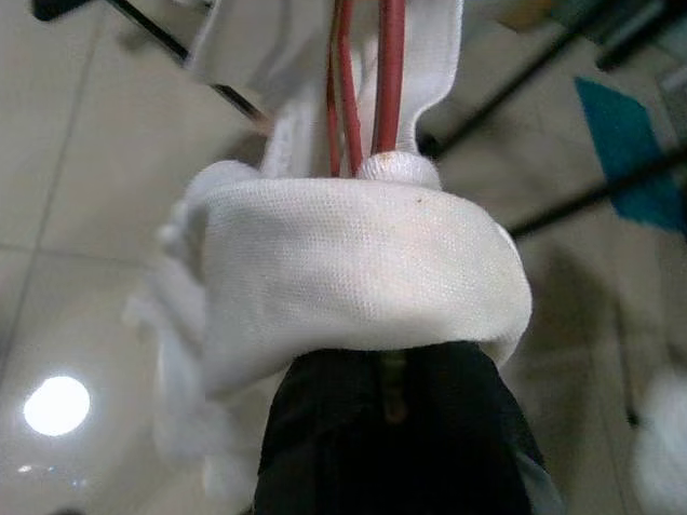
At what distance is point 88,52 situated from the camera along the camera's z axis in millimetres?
783

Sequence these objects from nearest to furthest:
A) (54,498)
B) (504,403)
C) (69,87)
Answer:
(504,403)
(54,498)
(69,87)

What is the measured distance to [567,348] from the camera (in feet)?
3.22

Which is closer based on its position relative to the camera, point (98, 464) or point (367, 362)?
point (367, 362)

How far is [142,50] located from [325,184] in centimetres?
93.6

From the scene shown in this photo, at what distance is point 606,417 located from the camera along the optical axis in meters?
0.96

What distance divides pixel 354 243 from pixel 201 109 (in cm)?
87.3

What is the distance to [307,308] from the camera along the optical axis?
0.06 metres

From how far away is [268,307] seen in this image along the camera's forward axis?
0.07 m

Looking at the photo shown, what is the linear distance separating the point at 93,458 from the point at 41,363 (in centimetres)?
15.1

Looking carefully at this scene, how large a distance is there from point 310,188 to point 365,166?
1.3 centimetres

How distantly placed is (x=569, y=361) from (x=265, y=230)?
106.8 cm

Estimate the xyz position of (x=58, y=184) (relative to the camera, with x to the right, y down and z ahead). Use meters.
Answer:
(-0.456, -0.118, 0.690)

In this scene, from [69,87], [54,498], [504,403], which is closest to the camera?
[504,403]

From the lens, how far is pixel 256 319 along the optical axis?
71mm

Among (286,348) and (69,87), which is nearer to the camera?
(286,348)

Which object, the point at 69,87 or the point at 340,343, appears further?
the point at 69,87

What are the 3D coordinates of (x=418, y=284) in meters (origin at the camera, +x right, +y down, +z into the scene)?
(0.010, 0.004, 0.061)

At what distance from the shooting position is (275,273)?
0.221 feet

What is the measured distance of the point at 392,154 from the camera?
74 mm

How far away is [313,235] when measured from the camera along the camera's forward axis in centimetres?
6.4

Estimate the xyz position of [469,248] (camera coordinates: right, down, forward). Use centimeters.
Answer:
(2.0, -0.1, 6.8)
